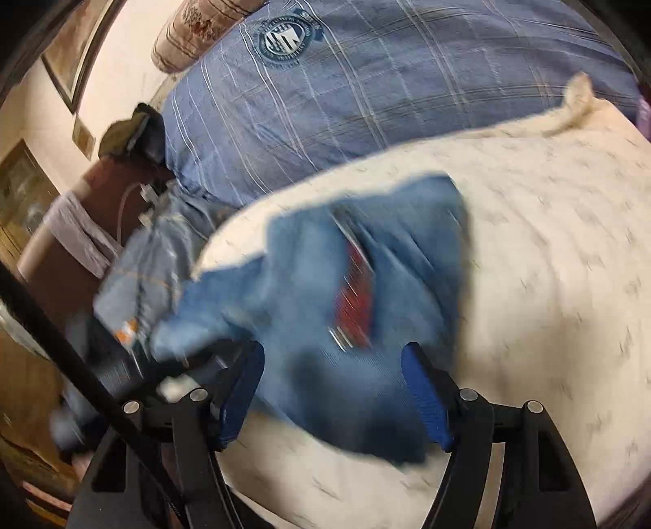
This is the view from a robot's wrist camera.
**What's the distance from my viewpoint to the spot at pixel (171, 243)?**
The spot at pixel (171, 243) sits about 50.9cm away.

**What's the distance from my viewpoint to the spot at pixel (165, 116)?**
The spot at pixel (165, 116) sits about 49.0cm away.

**What's the distance from my viewpoint to the spot at pixel (541, 266)?**
The spot at pixel (541, 266) sits about 14.7cm away.

**What's the distance from my viewpoint to the spot at pixel (163, 140)?**
The spot at pixel (163, 140) sits about 68.5cm away.

